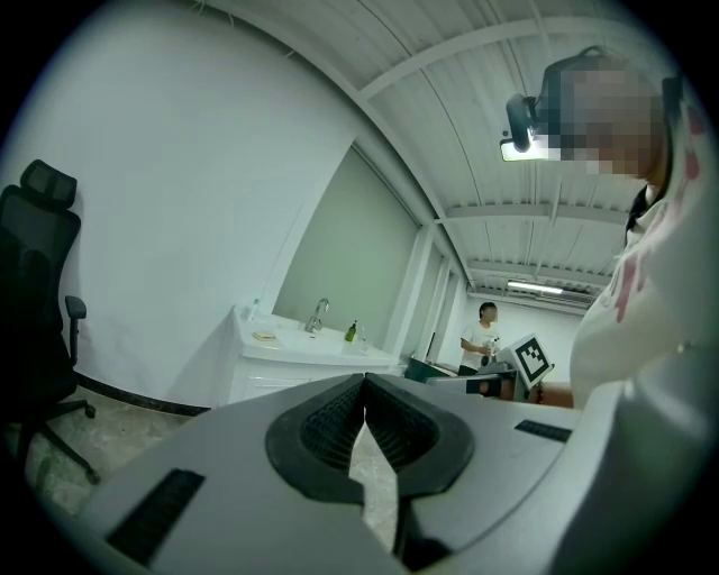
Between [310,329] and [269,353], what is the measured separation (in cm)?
58.6

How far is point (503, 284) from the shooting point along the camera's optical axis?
3.762 m

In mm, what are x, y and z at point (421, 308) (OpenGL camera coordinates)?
(1047, -351, -2836)

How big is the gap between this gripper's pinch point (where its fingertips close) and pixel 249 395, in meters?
0.709

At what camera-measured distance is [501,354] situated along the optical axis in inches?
8.41

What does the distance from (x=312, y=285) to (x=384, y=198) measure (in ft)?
4.472

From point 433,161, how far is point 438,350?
3463 millimetres

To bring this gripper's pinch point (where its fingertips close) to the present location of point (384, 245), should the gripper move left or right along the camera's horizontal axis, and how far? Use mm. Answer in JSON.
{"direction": "right", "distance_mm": 274}

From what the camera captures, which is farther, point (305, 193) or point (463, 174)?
point (463, 174)

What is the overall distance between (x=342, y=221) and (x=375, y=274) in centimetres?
71.8

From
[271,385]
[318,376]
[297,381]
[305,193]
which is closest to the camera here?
[271,385]

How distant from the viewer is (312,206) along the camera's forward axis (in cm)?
111.9

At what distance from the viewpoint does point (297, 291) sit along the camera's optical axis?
4.282ft

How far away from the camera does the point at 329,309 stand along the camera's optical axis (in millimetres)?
1553

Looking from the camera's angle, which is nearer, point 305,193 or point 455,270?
point 305,193

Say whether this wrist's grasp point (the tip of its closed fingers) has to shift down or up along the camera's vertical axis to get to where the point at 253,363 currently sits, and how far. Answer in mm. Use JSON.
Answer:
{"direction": "down", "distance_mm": 222}

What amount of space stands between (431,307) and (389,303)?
4.208 ft

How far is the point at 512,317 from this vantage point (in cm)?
356.4

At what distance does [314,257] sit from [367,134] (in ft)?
4.472

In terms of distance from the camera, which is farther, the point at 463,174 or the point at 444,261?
the point at 444,261

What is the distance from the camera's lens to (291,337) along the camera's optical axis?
35.77 inches

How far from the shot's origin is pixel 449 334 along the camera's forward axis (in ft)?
11.699

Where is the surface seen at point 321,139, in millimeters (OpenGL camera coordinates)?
(-311, 1168, -1064)

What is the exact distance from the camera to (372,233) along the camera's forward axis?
1.822 m

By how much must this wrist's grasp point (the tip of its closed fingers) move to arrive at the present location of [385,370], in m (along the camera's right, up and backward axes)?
(0.164, -0.525, -1.010)

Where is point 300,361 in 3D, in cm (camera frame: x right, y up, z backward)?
(-24.8, -29.7, -63.7)

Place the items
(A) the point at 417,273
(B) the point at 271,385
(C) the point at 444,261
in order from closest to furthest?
(B) the point at 271,385, (A) the point at 417,273, (C) the point at 444,261
